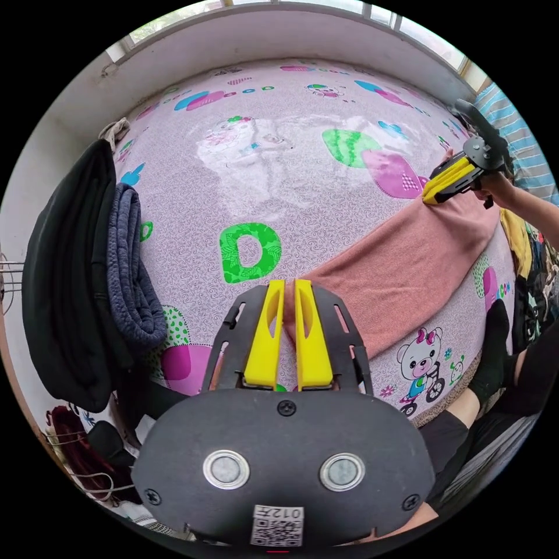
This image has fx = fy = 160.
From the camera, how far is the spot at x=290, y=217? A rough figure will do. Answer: 22 cm, roughly.
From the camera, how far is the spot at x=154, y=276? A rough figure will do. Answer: 23 cm, roughly.
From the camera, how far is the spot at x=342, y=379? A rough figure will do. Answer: 6 cm, roughly.
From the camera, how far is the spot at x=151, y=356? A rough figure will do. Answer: 21 cm, roughly.
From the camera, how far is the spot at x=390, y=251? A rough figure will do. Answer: 22 cm, roughly.
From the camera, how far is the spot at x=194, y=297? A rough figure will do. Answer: 22 cm, roughly.
